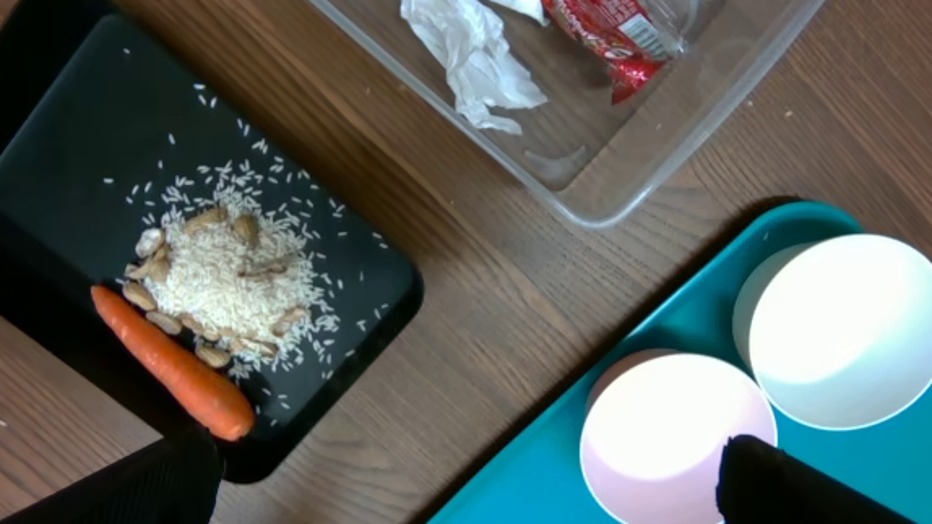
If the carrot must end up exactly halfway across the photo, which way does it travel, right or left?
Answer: Right
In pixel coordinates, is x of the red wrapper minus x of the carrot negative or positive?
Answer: Positive
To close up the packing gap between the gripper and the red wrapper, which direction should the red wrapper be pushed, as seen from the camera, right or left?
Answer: Left
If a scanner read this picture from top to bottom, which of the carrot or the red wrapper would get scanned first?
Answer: The red wrapper
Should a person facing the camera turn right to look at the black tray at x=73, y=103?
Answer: Yes
